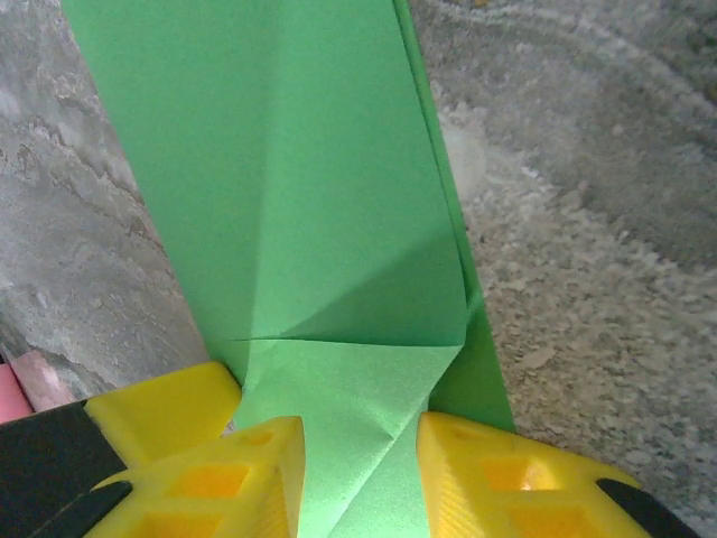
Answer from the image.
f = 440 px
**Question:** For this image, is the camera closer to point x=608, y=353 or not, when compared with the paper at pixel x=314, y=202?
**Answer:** Yes

